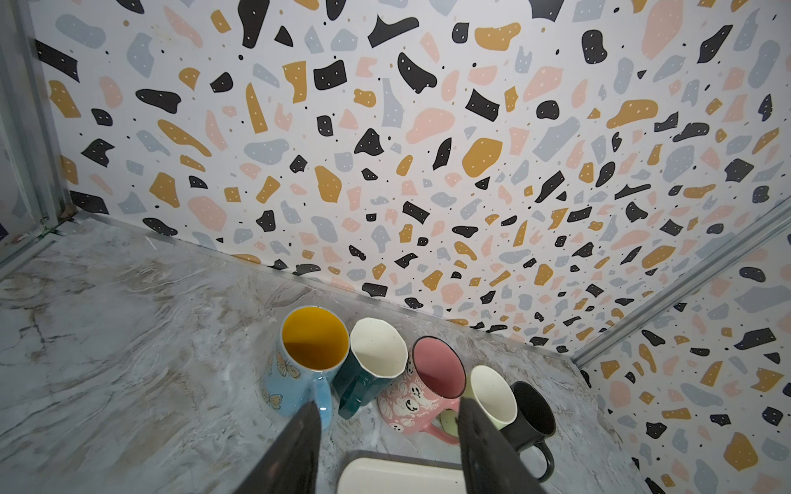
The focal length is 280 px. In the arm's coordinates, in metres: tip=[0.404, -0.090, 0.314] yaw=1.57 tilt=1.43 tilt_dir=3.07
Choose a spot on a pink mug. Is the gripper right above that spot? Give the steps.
Pink mug: pixel (424, 392)
Going straight down, the gripper lands: below the picture
Gap right in the picture ≈ 0.145 m
Gap up in the picture ≈ 0.147 m
Picture right, in the arm's axes = (cos(yaw), sin(yaw)) = (cos(1.57), sin(1.57)) = (0.001, 1.000)
Picture up, in the arm's axes = (-sin(yaw), cos(yaw)) = (-1.000, 0.001)
Move = gap right * picture right + gap up * picture up = 0.145 * (0.001, 1.000) + 0.147 * (-1.000, 0.001) = (-0.147, 0.145) m
Goal = tip + move = (0.404, -0.090) + (-0.147, 0.145) = (0.257, 0.055) m
Distance to move = sqrt((-0.147)^2 + 0.145^2) = 0.206 m
Lined up (within 0.02 m)? 0.206 >= 0.02, so no
